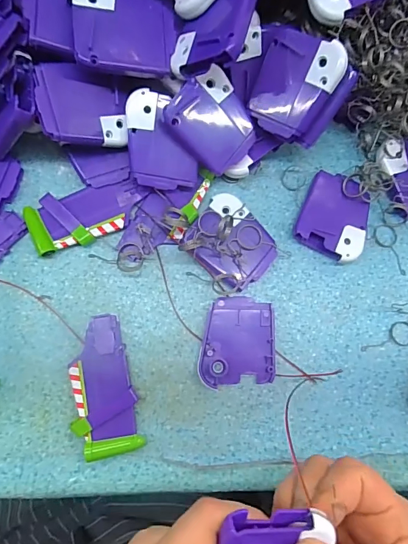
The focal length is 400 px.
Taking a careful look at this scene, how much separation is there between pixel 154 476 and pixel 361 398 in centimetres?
15.5

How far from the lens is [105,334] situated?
27.6cm

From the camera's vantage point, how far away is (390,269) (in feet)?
0.990

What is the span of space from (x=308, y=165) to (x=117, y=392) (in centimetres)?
21.7

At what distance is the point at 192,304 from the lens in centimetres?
28.9

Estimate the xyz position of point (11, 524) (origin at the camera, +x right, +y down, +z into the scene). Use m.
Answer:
(-0.177, 0.233, 0.378)

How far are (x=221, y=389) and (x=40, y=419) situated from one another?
12.1 cm

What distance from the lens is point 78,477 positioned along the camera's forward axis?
26.7cm

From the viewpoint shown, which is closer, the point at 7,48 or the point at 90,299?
the point at 7,48

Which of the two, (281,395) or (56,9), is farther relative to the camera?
(281,395)

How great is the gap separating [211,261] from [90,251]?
0.087 m

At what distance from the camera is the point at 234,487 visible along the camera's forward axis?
10.70 inches

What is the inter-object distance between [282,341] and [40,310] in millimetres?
171

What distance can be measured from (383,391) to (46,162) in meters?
0.297

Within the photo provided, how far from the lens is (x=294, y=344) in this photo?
28.9 cm

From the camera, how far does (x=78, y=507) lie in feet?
1.244

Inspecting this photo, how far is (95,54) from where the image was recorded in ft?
0.790

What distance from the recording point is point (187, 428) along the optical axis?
0.904ft

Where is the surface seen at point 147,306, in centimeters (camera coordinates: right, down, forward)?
(-4.0, 2.4, 28.7)

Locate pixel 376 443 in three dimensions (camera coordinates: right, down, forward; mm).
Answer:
(123, 123, 281)

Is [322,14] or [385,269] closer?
[322,14]
